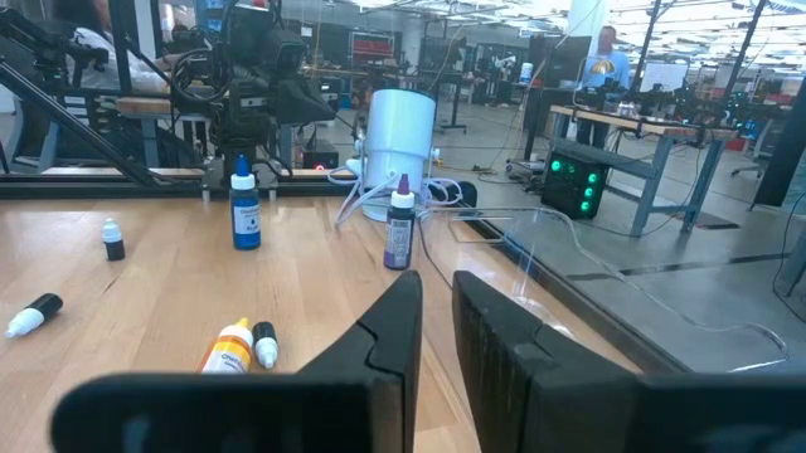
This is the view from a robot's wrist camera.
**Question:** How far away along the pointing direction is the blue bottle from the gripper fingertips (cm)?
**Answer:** 38.5

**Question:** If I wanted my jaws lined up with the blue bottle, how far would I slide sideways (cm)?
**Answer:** left 20.4

